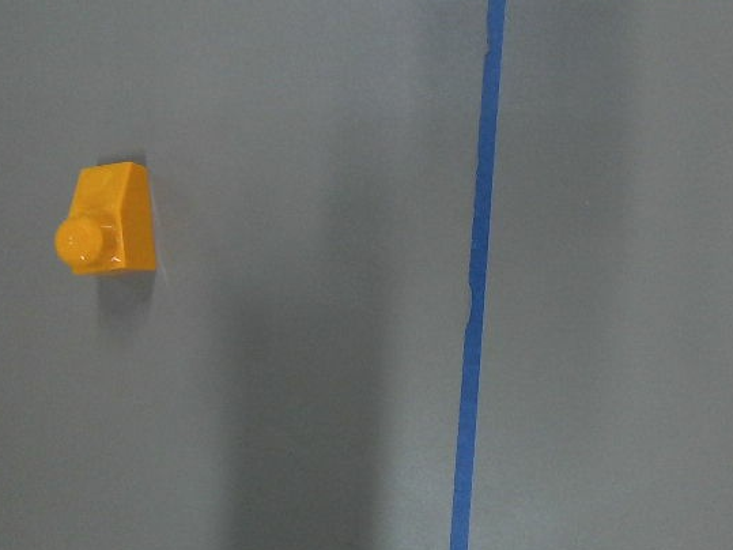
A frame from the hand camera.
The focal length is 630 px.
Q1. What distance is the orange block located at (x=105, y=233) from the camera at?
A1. 334 mm

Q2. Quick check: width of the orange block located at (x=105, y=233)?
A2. 52 mm

